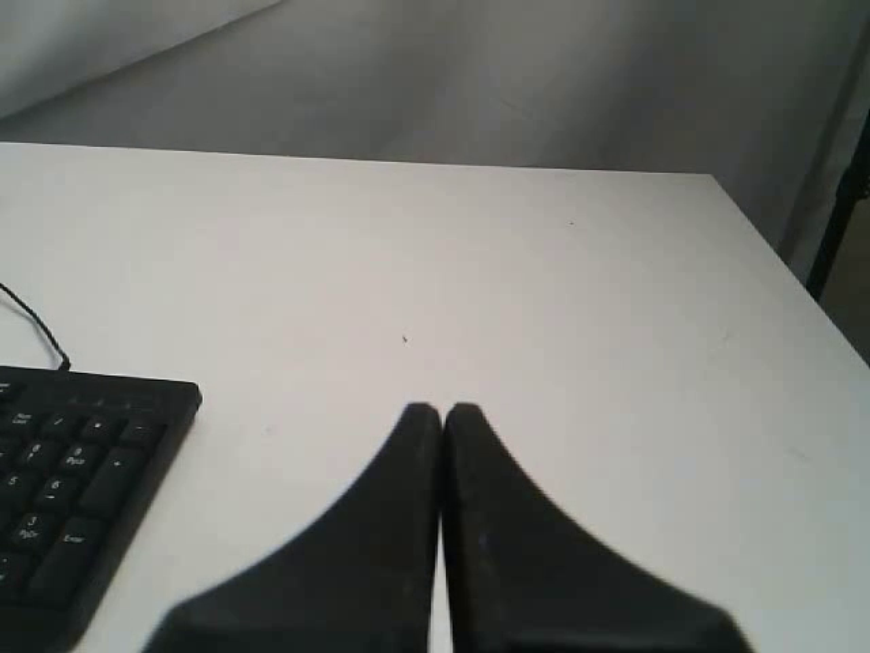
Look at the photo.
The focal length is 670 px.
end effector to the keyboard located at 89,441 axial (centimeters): 18
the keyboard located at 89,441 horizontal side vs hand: left
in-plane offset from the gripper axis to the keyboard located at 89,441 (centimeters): left 16 and down 10
